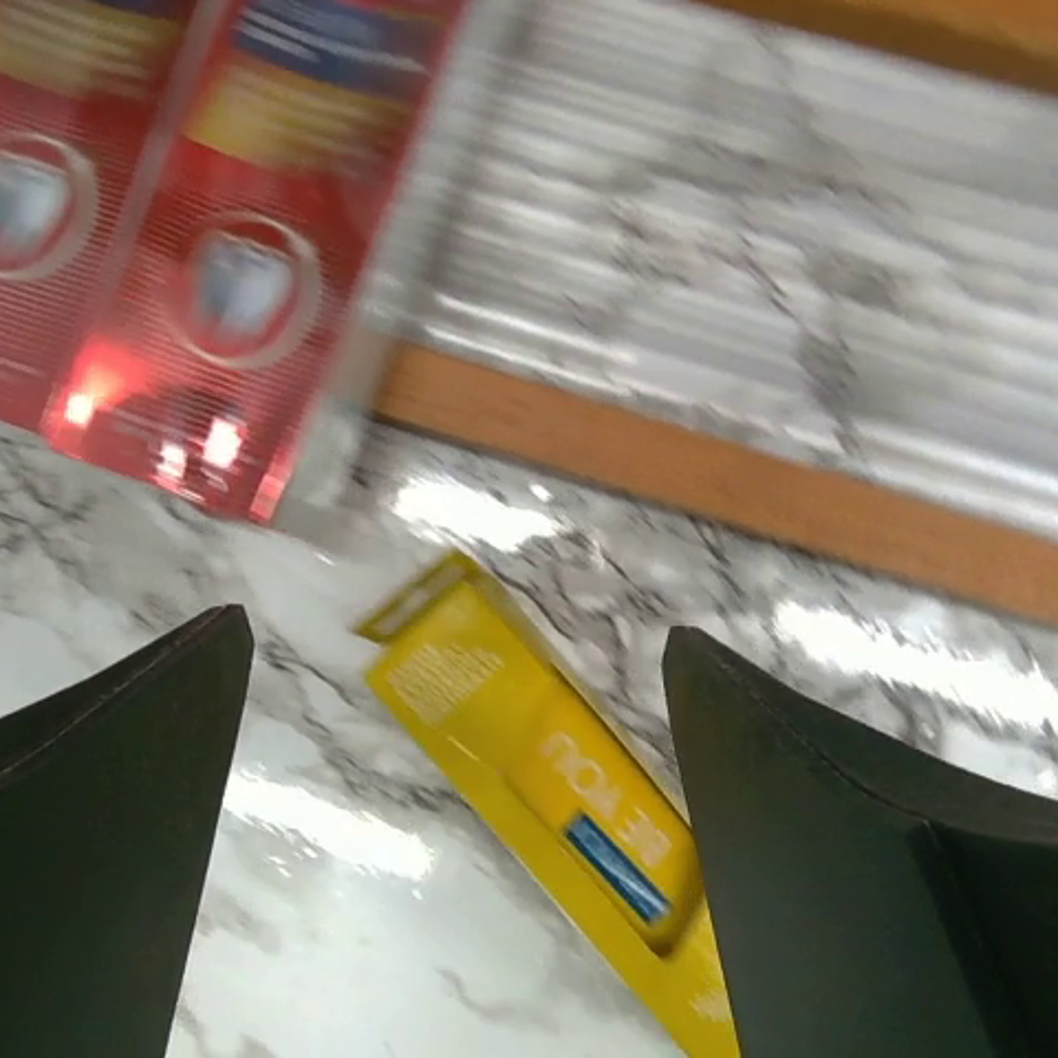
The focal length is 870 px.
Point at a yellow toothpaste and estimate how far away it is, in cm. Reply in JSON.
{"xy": [466, 673], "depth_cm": 21.4}
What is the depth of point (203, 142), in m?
0.193
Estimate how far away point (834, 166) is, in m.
0.246
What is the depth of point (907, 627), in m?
0.242
